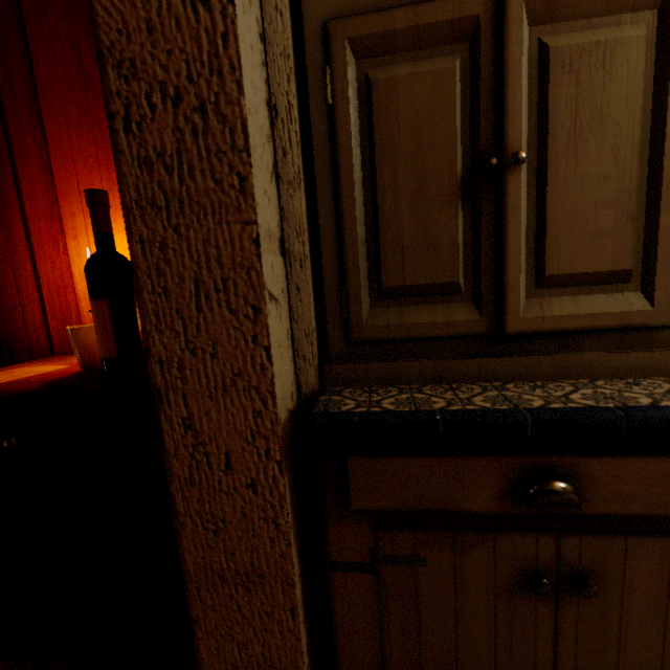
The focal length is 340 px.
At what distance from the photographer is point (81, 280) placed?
132 cm

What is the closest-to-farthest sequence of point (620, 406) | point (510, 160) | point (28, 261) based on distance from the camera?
point (620, 406) < point (510, 160) < point (28, 261)

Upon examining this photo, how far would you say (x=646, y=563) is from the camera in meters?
0.54

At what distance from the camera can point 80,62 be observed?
1.18m

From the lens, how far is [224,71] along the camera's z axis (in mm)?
484

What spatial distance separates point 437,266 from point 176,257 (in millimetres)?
464

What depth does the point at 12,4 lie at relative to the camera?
1182 millimetres

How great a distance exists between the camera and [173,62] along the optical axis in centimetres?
49

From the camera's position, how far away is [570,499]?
1.60ft

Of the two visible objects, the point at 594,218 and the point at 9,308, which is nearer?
the point at 594,218

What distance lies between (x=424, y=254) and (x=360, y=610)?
68 cm

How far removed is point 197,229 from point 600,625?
934mm

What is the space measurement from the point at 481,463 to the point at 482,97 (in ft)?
2.05

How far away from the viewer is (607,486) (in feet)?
1.65

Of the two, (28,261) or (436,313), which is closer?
(436,313)

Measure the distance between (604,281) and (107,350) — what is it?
110 cm

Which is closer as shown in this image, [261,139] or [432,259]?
[261,139]

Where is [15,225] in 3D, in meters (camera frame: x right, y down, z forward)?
(-1.26, -0.43, 1.32)

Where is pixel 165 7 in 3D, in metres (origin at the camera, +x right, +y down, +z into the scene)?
(-0.24, -0.47, 0.48)

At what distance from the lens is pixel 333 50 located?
2.01 feet

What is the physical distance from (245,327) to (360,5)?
0.61 meters

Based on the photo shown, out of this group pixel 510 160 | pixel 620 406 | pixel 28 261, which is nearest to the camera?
pixel 620 406

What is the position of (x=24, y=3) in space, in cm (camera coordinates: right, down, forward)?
(-109, -116, 117)
